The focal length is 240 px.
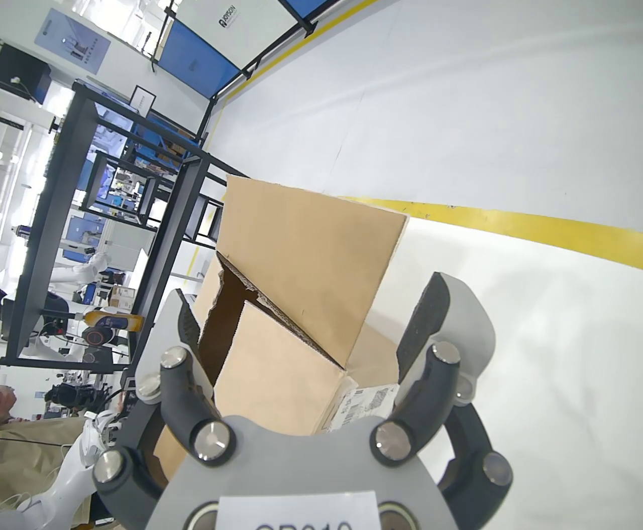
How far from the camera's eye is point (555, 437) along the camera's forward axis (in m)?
0.19

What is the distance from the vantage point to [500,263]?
24.9cm

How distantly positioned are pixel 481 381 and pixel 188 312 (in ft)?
0.91

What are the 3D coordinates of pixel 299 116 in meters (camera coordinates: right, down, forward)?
(-0.130, -1.208, 1.869)

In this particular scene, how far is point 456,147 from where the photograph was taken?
3.043 feet

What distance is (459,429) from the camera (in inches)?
2.86

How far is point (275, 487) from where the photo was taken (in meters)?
0.05

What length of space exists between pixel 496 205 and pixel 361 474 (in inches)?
38.31

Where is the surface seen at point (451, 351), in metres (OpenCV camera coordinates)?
(0.040, 0.025, 0.070)

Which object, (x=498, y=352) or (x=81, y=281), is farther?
(x=81, y=281)

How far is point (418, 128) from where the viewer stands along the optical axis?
3.536 ft

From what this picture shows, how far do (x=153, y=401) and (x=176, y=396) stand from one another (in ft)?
0.05

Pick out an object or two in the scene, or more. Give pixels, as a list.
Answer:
- box (302,262)

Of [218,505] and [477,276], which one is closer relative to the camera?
[218,505]

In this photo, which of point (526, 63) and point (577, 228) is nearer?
point (577, 228)

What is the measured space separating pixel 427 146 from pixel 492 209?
16.50 inches

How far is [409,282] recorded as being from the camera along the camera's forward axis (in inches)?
12.61

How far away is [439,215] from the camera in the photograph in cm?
90.8
